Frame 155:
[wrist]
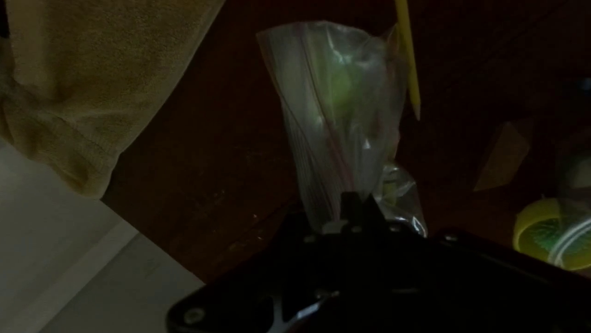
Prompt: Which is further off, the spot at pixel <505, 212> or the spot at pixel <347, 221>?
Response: The spot at pixel <505, 212> lies farther out.

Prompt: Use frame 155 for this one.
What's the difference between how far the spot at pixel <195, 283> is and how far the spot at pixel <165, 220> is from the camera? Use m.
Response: About 1.290 m further away.

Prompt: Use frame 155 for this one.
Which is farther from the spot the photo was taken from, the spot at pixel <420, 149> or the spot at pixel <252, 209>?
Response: The more distant is the spot at pixel <252, 209>.

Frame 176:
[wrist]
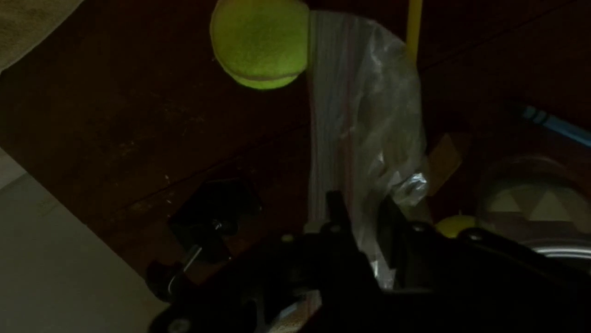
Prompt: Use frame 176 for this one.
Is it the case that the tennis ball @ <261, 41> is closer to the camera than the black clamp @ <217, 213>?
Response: yes

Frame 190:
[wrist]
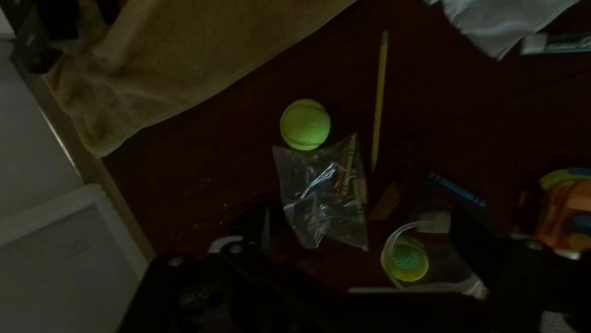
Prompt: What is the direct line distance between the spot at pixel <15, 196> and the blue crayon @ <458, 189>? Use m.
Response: ~1.935 m

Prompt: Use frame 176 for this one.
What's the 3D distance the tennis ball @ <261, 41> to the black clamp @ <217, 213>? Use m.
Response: Around 0.182 m.

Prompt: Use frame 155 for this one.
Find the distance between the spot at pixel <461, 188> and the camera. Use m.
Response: It's 0.294 m away.

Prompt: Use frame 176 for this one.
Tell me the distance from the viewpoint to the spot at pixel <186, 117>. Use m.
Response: The depth is 0.314 m.

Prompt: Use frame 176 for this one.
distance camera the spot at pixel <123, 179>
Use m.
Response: Its depth is about 0.404 m.

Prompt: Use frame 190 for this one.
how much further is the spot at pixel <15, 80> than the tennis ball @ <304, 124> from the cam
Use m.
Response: Approximately 1.370 m.

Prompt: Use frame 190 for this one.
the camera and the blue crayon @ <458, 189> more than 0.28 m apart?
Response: yes

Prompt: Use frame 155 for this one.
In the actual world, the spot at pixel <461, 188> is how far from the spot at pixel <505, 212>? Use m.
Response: They're about 0.042 m apart.

